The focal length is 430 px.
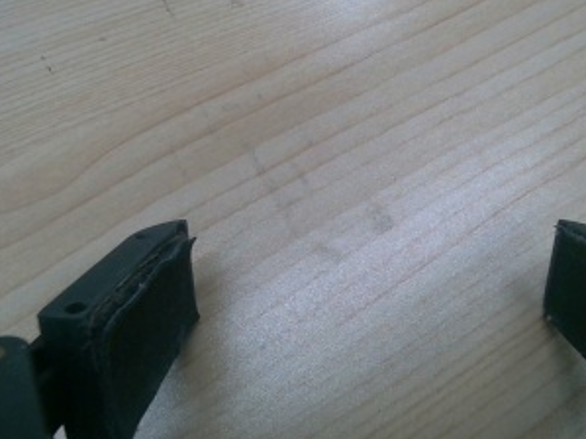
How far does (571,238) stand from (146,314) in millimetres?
78

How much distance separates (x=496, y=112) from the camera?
123 millimetres

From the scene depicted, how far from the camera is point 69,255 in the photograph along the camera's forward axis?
0.372ft

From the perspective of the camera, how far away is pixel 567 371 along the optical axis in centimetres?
9.3

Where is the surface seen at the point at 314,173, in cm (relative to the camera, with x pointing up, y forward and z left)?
(1.3, 11.8, -0.6)

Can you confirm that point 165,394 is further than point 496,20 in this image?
No

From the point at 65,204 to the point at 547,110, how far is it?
0.463 feet

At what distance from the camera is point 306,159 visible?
120 millimetres

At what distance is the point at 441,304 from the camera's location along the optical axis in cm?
10.1

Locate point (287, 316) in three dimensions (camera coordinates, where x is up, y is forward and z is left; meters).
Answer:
(-0.023, 0.103, 0.001)

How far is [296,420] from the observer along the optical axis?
93 millimetres

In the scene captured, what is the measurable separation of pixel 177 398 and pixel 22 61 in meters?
0.12

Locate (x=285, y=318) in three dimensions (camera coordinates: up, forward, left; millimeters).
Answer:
(-24, 103, 2)

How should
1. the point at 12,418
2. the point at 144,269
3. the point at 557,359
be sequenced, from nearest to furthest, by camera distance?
the point at 12,418 → the point at 144,269 → the point at 557,359

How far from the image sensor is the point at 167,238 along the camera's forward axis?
83mm

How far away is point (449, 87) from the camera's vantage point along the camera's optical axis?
0.13m

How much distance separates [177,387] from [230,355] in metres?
0.01

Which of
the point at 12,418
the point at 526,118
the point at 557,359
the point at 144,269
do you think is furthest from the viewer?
the point at 526,118

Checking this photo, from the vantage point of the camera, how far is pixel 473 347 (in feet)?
0.32

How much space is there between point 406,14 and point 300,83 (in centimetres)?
4.6

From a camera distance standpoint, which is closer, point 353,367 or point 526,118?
point 353,367

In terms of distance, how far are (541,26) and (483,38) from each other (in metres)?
0.02
